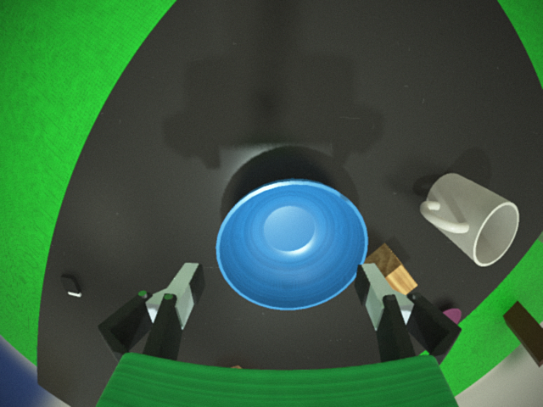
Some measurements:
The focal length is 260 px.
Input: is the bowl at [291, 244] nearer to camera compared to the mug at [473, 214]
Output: no
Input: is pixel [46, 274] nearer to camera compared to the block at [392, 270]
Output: no
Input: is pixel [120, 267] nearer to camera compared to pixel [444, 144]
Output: no
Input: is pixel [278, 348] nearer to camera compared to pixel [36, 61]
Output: yes
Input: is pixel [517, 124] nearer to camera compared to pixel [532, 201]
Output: yes
